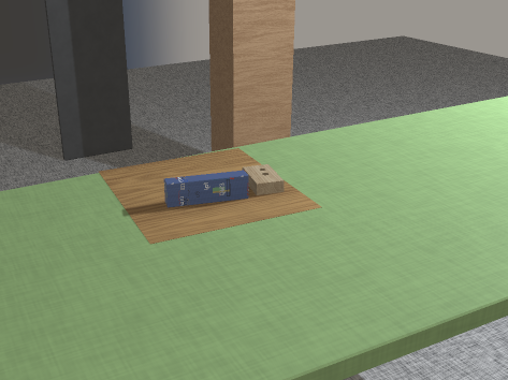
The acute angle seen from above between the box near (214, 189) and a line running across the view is 17 deg.
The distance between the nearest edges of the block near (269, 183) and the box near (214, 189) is 0.6 inches.
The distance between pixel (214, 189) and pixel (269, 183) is 3.7 inches.
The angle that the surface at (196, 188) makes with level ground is 90 deg.
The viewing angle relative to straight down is 66 deg.
